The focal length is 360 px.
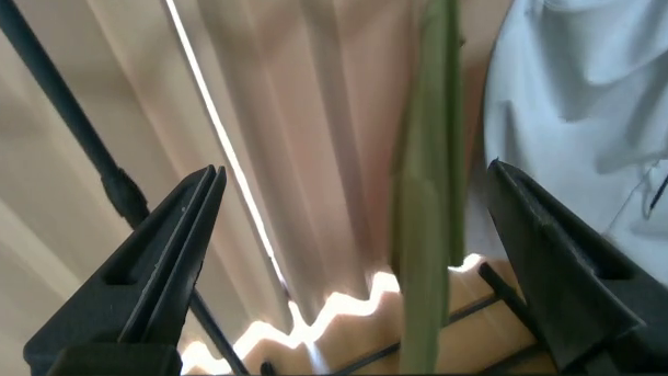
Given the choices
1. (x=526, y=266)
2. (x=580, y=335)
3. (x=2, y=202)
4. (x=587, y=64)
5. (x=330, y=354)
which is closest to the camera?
(x=580, y=335)

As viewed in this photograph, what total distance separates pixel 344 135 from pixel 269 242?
12.28 inches

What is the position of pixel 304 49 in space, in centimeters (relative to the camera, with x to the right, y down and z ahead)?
(-5.0, -23.6, 60.8)

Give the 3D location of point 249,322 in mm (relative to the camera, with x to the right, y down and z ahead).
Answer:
(-268, 423, 1113)

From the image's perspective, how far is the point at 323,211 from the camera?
87.9 cm

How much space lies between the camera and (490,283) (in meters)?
1.09

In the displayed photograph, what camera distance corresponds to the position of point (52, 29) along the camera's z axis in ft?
1.62

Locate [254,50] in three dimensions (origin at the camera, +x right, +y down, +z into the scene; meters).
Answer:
(-0.138, -0.238, 0.615)

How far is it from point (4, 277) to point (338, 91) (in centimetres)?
80.0

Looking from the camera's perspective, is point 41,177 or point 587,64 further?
point 41,177

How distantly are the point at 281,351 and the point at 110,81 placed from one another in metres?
0.86

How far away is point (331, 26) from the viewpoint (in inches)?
24.65

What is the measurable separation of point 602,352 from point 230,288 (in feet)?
3.26

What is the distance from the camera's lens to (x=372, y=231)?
0.97 meters

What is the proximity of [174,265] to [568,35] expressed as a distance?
1.816 ft

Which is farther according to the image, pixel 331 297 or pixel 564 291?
pixel 331 297

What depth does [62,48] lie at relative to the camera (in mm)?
511

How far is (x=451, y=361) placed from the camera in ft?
3.11

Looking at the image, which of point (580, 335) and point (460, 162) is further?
point (460, 162)

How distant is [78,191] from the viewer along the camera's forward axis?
0.67 m

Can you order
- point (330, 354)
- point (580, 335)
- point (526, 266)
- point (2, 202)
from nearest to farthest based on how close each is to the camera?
point (580, 335) < point (526, 266) < point (2, 202) < point (330, 354)

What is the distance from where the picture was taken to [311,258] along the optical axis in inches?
38.57

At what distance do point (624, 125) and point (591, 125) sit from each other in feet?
0.12
